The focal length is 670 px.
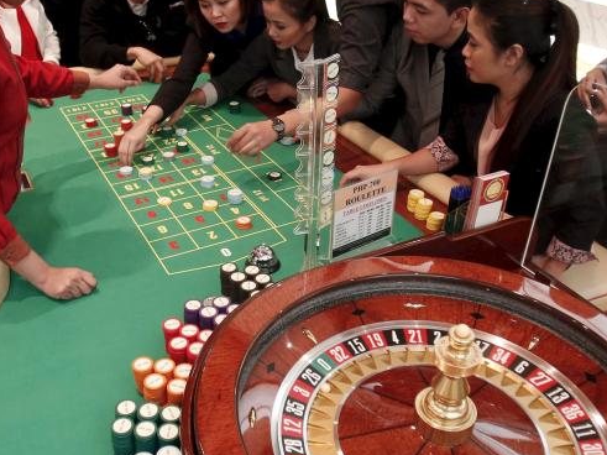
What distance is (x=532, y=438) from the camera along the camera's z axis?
0.92 metres

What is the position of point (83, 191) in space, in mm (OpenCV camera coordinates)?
(-605, -103, 1863)

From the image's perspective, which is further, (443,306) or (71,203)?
(71,203)

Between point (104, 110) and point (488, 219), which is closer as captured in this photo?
point (488, 219)

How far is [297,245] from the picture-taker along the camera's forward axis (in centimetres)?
162

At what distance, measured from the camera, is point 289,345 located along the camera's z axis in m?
1.04

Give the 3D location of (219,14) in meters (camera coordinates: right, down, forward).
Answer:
(-0.30, -0.76, 2.34)

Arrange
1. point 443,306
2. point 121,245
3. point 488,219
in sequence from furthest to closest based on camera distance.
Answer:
point 121,245 → point 488,219 → point 443,306

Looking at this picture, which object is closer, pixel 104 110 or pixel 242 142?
pixel 242 142

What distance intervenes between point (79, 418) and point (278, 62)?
159 centimetres

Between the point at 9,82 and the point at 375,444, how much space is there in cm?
105

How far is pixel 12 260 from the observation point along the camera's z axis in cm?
142

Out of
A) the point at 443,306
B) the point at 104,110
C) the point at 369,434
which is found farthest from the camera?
the point at 104,110

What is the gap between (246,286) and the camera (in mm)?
1344

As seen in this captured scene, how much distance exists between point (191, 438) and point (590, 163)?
3.17ft

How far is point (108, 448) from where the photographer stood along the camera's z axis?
1.10 metres

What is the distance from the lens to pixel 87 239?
1.65 metres

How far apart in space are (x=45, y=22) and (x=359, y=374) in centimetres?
272

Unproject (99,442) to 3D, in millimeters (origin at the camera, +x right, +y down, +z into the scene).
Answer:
(-329, 346, 1116)

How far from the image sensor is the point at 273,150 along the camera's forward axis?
2.10 m

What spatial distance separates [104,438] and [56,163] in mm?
1116

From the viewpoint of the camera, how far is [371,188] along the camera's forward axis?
134 centimetres

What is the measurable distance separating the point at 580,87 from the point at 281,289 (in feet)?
2.39
